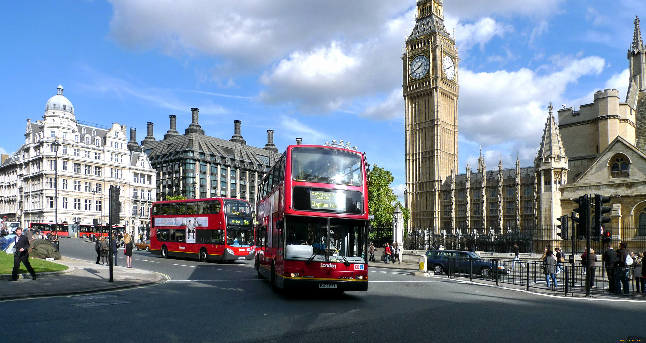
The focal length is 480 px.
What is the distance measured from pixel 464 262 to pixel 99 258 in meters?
18.4

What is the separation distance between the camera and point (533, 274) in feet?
66.3

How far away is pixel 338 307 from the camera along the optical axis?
11.4m

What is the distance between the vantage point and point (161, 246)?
31688 millimetres

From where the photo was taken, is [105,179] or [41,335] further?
[105,179]

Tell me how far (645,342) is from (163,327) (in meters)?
8.23

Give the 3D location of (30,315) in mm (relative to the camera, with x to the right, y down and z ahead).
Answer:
(-5865, 2886, 9562)

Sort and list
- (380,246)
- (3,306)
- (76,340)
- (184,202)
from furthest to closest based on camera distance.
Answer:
(380,246), (184,202), (3,306), (76,340)

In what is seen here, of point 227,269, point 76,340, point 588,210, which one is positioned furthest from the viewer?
point 227,269

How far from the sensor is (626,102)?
37062 millimetres

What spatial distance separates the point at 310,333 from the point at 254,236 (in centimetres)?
2052

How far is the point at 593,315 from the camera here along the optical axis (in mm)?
10648

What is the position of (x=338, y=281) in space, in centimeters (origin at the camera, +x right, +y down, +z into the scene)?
(40, 288, 1251)

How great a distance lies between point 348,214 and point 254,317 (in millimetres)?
4043

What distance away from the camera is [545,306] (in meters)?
12.4

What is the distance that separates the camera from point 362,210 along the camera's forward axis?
1277cm

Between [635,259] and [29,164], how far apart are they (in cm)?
8021

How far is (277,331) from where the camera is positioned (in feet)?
27.2

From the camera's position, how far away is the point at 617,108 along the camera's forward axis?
35125 millimetres

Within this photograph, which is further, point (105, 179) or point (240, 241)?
point (105, 179)

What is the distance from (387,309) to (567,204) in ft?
68.0

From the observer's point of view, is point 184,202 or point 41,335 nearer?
point 41,335

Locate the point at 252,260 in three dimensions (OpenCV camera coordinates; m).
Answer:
(-4.82, 6.10, 32.53)
